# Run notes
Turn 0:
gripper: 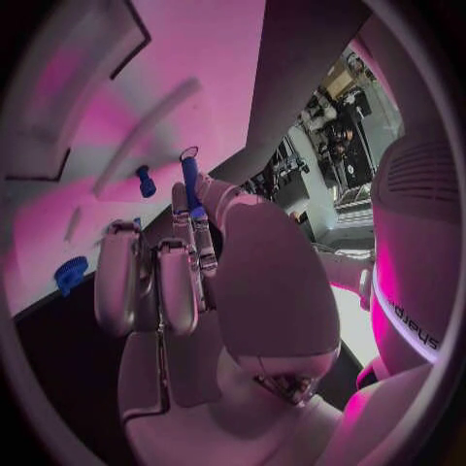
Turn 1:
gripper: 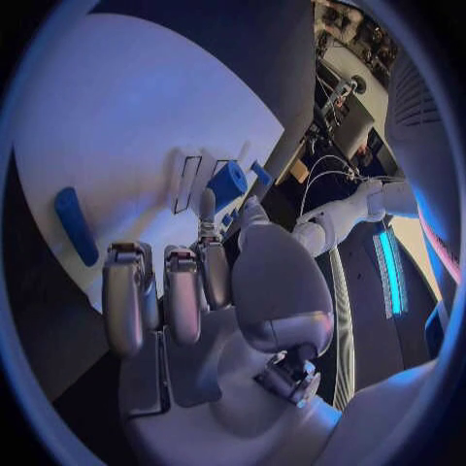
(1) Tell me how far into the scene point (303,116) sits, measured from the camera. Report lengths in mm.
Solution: 318 millimetres
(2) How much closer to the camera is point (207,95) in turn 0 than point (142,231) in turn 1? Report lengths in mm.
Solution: 42 millimetres
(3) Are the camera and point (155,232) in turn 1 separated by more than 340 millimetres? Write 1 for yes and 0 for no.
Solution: 0
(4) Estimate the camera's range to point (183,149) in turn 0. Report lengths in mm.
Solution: 117 millimetres
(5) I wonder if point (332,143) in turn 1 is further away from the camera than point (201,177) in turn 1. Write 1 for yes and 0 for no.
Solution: 1
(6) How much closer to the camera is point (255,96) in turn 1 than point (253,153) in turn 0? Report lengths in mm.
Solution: 170 millimetres
